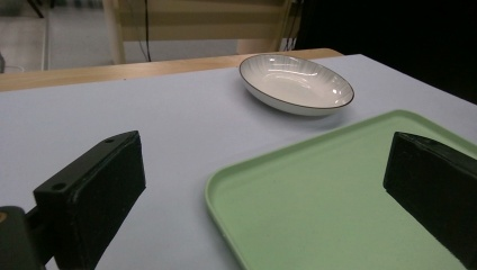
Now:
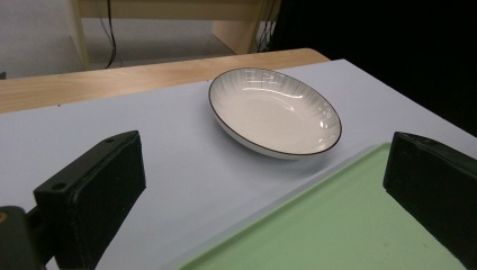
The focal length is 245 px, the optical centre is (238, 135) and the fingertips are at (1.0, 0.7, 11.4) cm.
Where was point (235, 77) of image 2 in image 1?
[260, 60]
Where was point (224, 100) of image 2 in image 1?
[251, 77]
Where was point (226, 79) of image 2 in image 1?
[253, 61]
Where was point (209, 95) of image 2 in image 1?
[240, 68]
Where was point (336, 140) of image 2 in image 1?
[350, 99]
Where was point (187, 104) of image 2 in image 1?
[220, 80]
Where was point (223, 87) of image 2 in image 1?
[250, 67]
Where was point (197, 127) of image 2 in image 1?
[229, 95]
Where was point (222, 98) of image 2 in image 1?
[249, 75]
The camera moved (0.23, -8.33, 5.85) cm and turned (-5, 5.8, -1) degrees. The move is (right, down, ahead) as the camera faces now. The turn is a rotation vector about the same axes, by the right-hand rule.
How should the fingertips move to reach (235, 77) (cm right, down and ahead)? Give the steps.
In image 1: (260, 60)
Lens distortion: small
Corrected for the turn = (260, 60) rotated by (5, -5.8, 1) degrees = (237, 36)
Disparity in y = 36 - 77 = -41 px
Pixels from centre = 36 - 135 = -99 px
Depth = (focal length * move down - pixels from centre * move ahead) / disparity = (245 * (-8.33) - (-99) * 5.85) / (-41) = (-2040.85 - (-579.15)) / (-41) = -1461.7 / (-41) = 35.7 cm
Right of the camera = (x - centre x) * depth / focal length = (235 - 238) * 35.7 / 245 = -0.4 cm
Down from the camera = (y - centre y) * depth / focal length = (77 - 135) * 35.7 / 245 = -8.5 cm
Offset = (right, down, depth) - fingertips = (-0.4, -8.5, 35.7) - (1.0, 0.7, 11.4) = (-1.4, -9.2, 24.3) cm
Between the fingers? no
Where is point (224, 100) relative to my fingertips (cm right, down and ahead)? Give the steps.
In image 1: (251, 77)
Lens distortion: small
Corrected for the turn = (251, 77) rotated by (5, -5.8, 1) degrees = (227, 54)
Disparity in y = 54 - 100 = -46 px
Pixels from centre = 54 - 135 = -81 px
Depth = (focal length * move down - pixels from centre * move ahead) / disparity = (245 * (-8.33) - (-81) * 5.85) / (-46) = (-2040.85 - (-473.85)) / (-46) = -1567 / (-46) = 34.1 cm
Right of the camera = (x - centre x) * depth / focal length = (224 - 238) * 34.1 / 245 = -1.9 cm
Down from the camera = (y - centre y) * depth / focal length = (100 - 135) * 34.1 / 245 = -4.9 cm
Offset = (right, down, depth) - fingertips = (-1.9, -4.9, 34.1) - (1.0, 0.7, 11.4) = (-2.9, -5.6, 22.7) cm
Between the fingers? no
